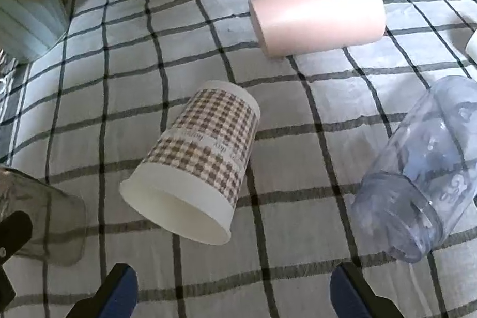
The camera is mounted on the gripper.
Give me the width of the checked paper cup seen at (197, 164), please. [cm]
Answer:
5.6 centimeters
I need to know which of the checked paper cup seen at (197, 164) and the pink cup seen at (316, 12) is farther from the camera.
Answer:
The pink cup
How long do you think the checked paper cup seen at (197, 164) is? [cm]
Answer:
10.2 centimeters
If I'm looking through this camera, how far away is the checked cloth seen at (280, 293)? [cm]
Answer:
19.4 centimeters
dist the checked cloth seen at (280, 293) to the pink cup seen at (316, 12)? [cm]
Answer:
21.0 centimeters
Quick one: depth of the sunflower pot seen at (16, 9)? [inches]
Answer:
10.3 inches
